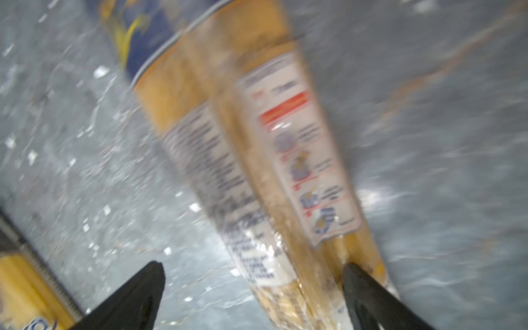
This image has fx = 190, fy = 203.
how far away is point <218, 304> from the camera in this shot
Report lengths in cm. 15.7 cm
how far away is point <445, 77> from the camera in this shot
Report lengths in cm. 8.3 cm
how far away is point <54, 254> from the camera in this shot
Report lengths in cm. 19.5 cm
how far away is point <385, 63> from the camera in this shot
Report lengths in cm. 8.6 cm
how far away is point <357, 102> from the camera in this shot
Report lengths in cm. 9.3 cm
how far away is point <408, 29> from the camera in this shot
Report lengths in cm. 8.1 cm
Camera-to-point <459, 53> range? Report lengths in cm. 8.0 cm
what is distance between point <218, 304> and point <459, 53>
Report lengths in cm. 21.0 cm
